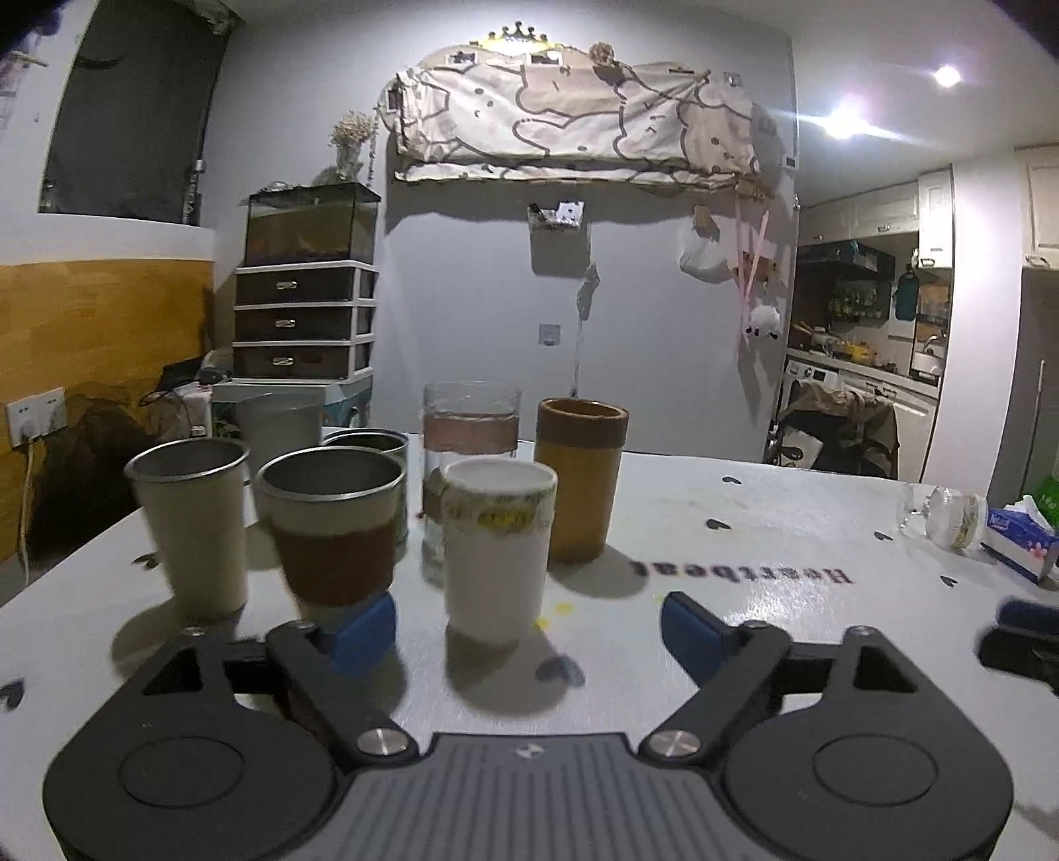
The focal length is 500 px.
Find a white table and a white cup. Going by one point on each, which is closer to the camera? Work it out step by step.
White table: pixel (762, 530), depth ≈ 48.7 cm
White cup: pixel (498, 550), depth ≈ 26.4 cm
Compare the depths: 26.4 < 48.7
Answer: white cup
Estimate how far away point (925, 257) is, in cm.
157.0
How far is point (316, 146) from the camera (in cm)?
106.7
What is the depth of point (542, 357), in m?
1.281
